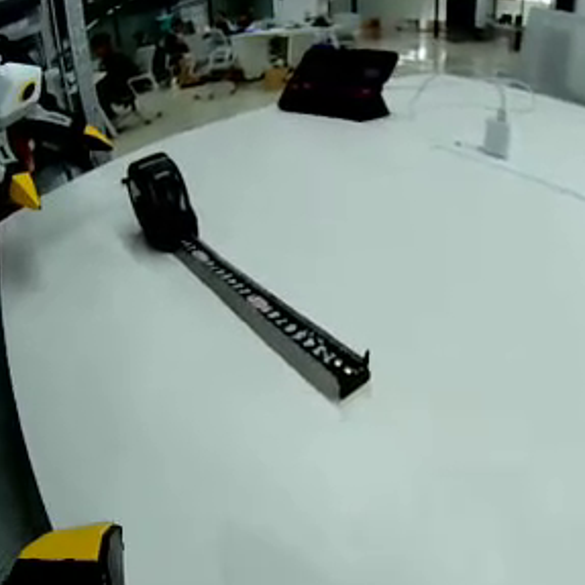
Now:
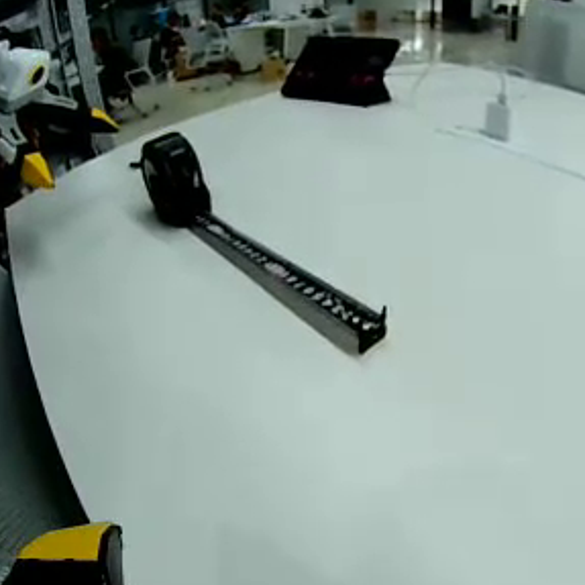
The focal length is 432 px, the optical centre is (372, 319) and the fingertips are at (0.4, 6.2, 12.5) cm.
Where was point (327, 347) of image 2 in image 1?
[308, 391]
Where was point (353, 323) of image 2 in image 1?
[335, 366]
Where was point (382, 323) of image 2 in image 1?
[364, 367]
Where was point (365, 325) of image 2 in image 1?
[348, 369]
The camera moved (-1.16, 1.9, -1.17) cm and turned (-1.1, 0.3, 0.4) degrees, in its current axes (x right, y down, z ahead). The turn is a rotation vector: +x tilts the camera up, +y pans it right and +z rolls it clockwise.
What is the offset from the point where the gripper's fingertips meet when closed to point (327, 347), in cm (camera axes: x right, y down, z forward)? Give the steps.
Match in image 1: (308, 391)
Lens distortion: small
With the camera's turn undone = (308, 391) rotated by (1.1, -0.3, -0.4) degrees = (306, 383)
Parallax in y = 383 - 347 = 36 px
Pixels from centre = 383 - 319 = 64 px
Depth = (focal length * move down - pixels from centre * move ahead) / parallax = (432 * 1.9 - 64 * (-1.17)) / 36 = (820.8 - (-74.88)) / 36 = 895.68 / 36 = 24.9 cm
Right of the camera = (x - centre x) * depth / focal length = (327 - 372) * 24.9 / 432 = -2.6 cm
Down from the camera = (y - centre y) * depth / focal length = (347 - 319) * 24.9 / 432 = 1.6 cm
From the fingertips = (right, down, depth) - fingertips = (-2.6, 1.6, 24.9) - (0.4, 6.2, 12.5) = (-3.0, -4.6, 12.4) cm
Between the fingers? no
